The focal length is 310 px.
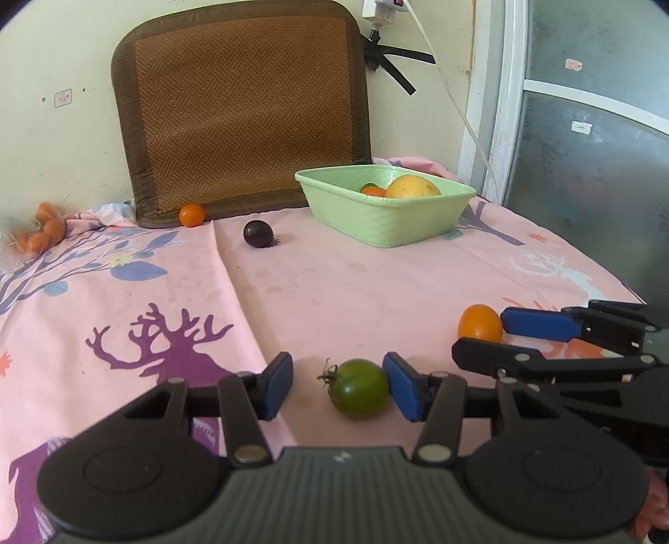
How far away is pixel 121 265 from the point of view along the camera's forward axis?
253 millimetres

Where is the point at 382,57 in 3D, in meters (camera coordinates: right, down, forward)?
(0.070, -0.397, 0.428)

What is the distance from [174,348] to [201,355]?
0.067 ft

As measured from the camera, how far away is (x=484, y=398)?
91 mm

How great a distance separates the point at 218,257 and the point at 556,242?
425 mm

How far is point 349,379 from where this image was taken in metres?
0.134

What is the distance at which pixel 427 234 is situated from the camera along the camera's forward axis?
32.2 centimetres

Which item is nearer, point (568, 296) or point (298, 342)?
point (298, 342)

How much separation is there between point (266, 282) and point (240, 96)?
0.317m

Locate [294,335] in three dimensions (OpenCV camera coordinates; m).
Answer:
(-0.029, 0.030, 0.189)

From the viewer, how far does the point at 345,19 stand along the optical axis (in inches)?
14.05

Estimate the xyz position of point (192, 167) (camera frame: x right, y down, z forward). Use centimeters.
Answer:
(-22.3, -17.9, 40.2)

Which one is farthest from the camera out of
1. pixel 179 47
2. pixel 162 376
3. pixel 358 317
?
pixel 179 47

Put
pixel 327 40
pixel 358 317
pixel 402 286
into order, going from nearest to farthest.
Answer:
1. pixel 358 317
2. pixel 402 286
3. pixel 327 40

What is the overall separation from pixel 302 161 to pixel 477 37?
47.9 cm

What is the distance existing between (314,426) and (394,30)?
1.963 ft

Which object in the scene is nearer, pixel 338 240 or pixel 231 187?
pixel 338 240

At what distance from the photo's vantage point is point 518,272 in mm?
276

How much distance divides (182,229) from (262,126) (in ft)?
0.652

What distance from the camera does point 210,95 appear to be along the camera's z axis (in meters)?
0.355

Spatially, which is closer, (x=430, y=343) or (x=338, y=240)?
(x=430, y=343)

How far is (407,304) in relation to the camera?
0.729 ft

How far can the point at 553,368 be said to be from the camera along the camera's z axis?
105mm
